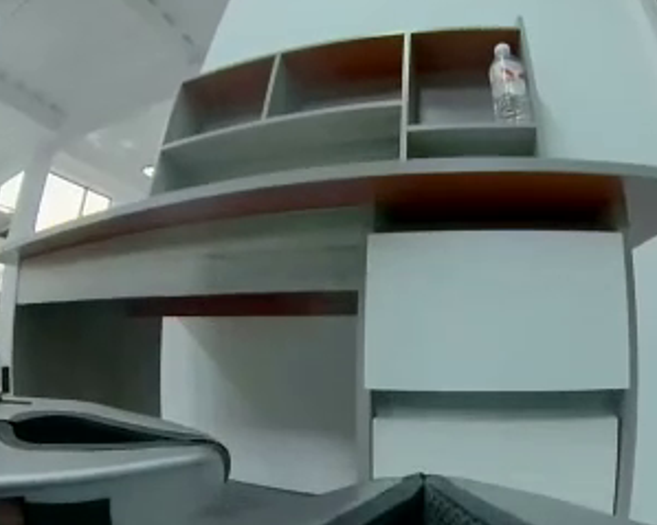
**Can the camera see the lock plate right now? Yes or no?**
No.

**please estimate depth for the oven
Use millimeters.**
Not in view.

